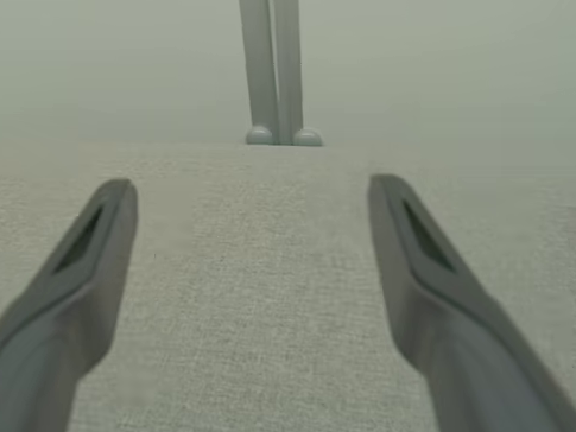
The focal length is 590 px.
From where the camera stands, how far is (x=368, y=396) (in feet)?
0.944

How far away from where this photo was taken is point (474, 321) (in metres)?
0.083

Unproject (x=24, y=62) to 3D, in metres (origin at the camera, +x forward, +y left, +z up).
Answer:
(0.830, 0.399, 0.230)

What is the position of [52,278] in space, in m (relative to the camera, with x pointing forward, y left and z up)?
(0.082, 0.034, -0.009)

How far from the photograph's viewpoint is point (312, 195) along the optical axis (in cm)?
43.1

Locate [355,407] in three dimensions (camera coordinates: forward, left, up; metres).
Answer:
(0.283, -0.030, -0.087)

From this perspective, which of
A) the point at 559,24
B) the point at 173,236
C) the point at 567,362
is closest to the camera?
the point at 567,362

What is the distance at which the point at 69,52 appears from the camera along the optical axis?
2.654 feet

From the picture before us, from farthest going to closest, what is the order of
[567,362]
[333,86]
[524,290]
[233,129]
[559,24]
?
[233,129] > [333,86] > [559,24] > [524,290] > [567,362]

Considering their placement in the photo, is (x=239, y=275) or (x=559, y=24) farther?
(x=559, y=24)

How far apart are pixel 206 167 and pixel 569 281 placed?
0.267m

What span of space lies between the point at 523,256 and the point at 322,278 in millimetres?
121

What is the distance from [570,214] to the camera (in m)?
0.404

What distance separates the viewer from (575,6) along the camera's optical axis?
662 mm

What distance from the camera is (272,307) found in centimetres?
33.4

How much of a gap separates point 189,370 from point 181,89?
58.5 centimetres

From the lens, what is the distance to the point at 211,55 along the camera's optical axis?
0.778m

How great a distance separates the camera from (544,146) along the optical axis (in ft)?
2.501

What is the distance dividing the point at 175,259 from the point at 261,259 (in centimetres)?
5.5

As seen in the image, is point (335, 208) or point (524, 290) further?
point (335, 208)

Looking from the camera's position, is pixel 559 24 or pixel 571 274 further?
pixel 559 24

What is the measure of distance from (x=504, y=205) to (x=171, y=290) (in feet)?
0.757

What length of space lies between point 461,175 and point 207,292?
0.718ft
